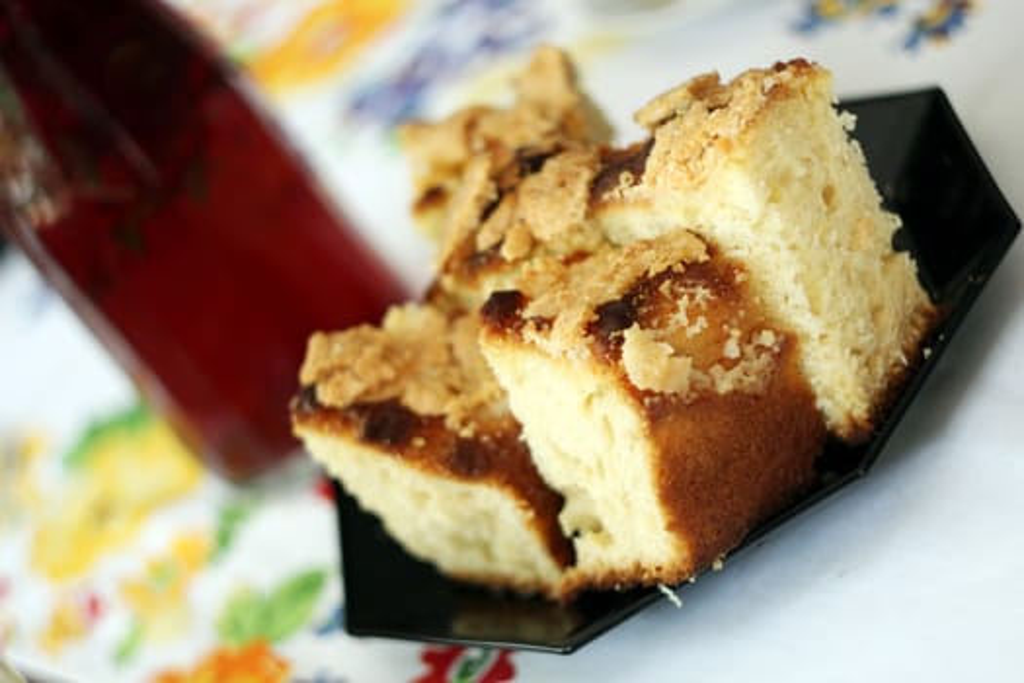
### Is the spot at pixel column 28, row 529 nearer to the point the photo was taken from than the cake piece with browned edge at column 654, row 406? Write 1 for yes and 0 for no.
0

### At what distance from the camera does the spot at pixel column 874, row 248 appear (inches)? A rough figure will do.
17in

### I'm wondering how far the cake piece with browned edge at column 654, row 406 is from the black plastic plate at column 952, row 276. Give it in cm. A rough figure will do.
9cm

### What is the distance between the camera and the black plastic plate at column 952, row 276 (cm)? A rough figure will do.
45cm

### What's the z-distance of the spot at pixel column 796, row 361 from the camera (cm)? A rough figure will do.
43cm

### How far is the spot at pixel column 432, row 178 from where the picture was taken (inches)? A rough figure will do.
20in

